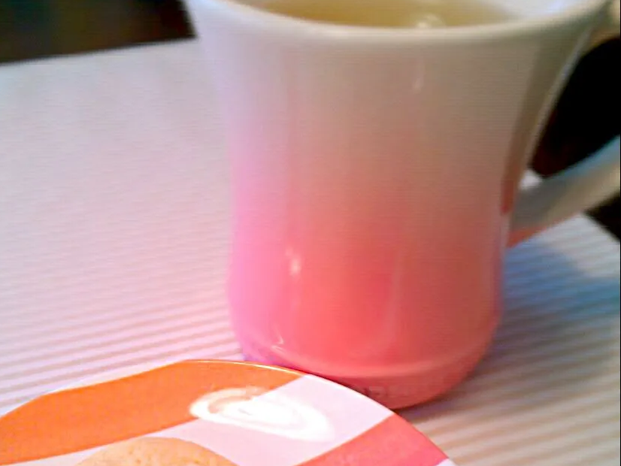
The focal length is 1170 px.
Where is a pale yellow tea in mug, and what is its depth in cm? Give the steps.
Pixel: (390, 8)
Endpoints: (265, 4), (510, 13)
Span in the image = sqrt((510 - 265)^2 + (13 - 4)^2) = 245 px
True span ≈ 6.4 cm
Depth = focal length * true span / span in the image = 1170 * 6.4 / 245 = 30.6 cm
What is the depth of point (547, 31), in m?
0.250
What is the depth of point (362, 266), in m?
0.290
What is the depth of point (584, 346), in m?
0.364
